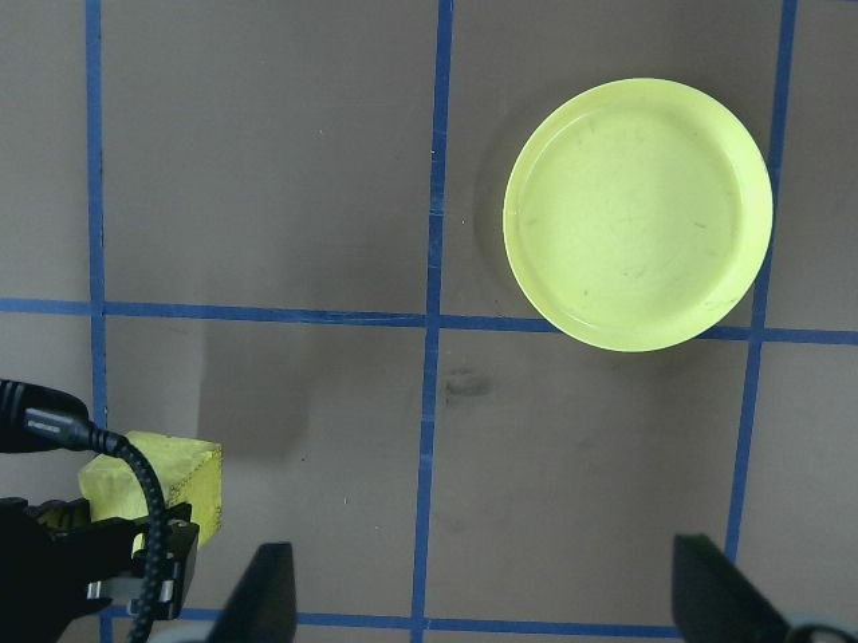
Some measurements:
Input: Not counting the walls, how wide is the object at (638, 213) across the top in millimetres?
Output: 174
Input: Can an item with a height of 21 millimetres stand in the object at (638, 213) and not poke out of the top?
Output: No.
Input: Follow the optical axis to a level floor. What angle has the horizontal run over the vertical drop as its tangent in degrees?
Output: 8
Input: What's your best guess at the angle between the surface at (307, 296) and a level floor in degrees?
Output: 0
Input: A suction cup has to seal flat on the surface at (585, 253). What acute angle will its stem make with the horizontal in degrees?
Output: 89
